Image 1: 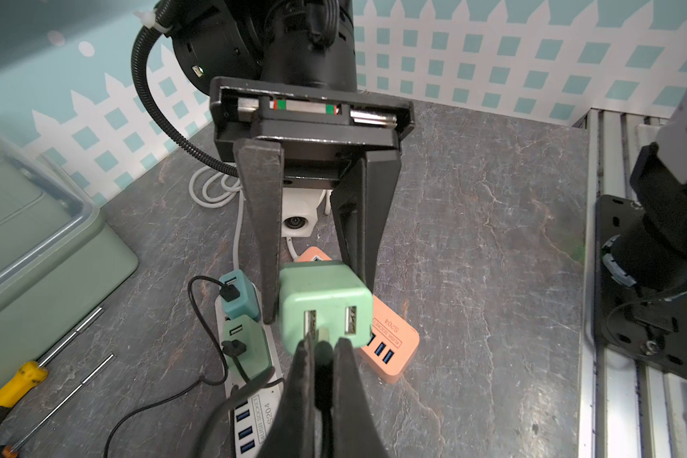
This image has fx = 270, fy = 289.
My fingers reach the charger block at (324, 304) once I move 0.0cm right, 0.0cm up and 2.5cm forward.
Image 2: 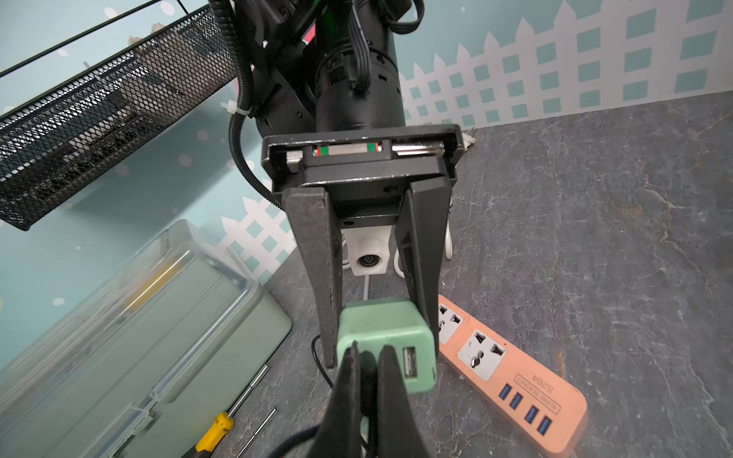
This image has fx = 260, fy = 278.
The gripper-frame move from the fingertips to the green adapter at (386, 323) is 0.7cm right, 0.3cm up and 1.7cm forward.
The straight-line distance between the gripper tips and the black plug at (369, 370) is 0.6cm.
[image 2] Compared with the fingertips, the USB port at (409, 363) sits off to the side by 1.6cm right.
